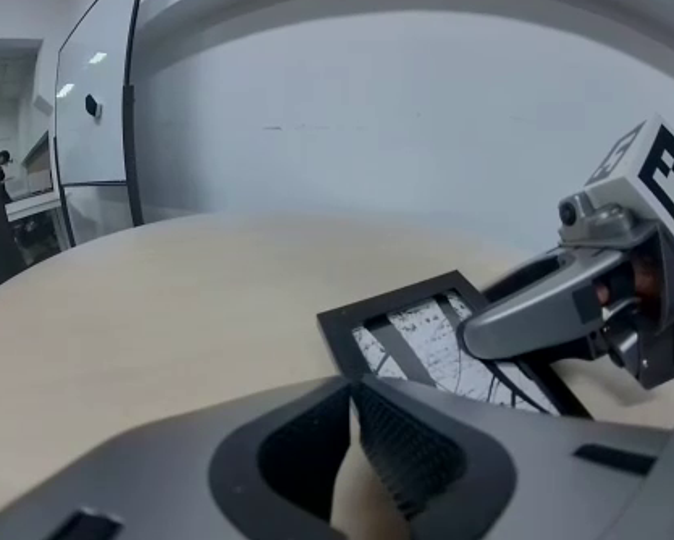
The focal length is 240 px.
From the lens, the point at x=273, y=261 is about 35.9 cm away.
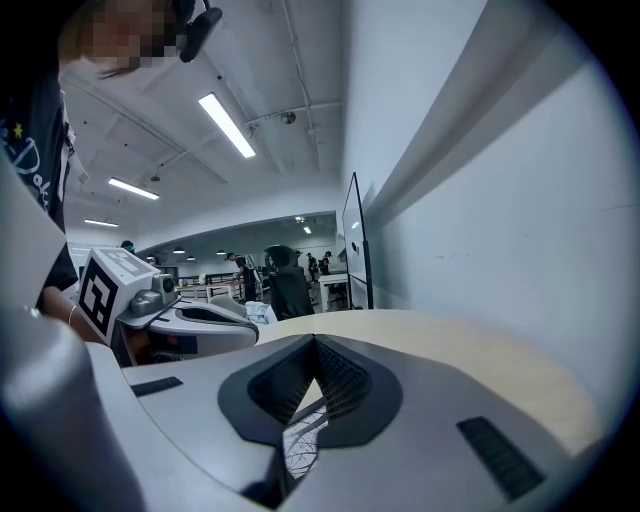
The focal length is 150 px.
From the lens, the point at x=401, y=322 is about 53.3 cm away.
